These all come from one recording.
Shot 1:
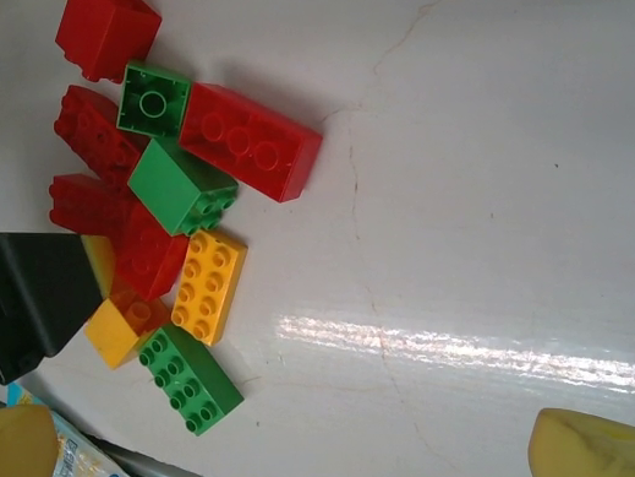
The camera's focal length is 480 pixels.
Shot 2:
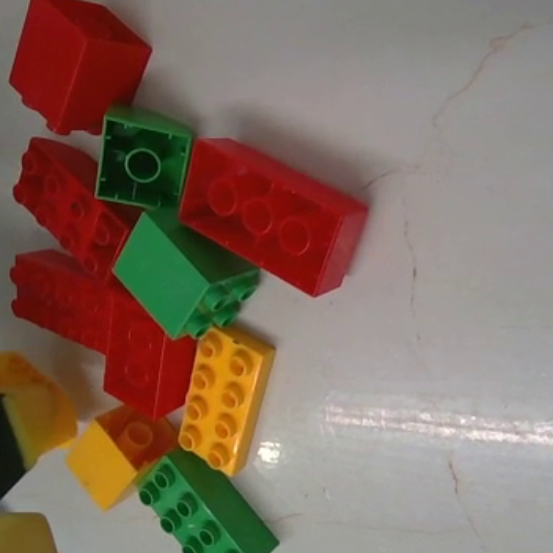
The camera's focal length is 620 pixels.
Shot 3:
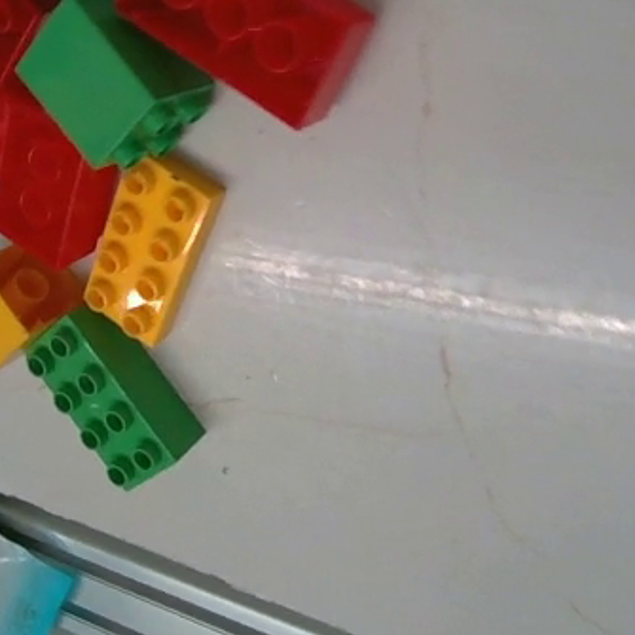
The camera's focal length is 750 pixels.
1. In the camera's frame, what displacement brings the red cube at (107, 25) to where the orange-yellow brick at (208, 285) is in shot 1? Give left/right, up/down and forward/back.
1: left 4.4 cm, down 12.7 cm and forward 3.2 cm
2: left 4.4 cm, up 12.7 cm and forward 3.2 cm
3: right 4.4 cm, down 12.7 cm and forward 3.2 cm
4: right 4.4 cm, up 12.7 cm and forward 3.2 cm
3
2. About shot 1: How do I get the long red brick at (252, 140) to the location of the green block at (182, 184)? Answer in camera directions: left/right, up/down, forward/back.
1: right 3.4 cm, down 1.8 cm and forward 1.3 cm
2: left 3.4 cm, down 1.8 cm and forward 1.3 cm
2
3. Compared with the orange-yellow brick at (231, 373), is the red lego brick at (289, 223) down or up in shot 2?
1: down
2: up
2
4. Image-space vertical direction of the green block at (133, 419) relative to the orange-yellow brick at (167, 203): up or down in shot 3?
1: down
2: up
1
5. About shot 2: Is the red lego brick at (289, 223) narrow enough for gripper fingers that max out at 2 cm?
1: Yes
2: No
2
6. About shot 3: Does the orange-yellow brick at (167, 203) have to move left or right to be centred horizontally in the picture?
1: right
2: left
1
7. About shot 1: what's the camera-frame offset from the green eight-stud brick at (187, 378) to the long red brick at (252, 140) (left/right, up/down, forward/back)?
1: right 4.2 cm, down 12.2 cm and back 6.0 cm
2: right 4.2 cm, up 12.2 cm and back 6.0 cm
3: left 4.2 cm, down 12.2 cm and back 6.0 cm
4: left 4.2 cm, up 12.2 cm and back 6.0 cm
2
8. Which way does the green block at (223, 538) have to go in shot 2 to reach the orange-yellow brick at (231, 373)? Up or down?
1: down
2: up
2
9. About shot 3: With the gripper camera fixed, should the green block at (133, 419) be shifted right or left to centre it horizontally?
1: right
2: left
1
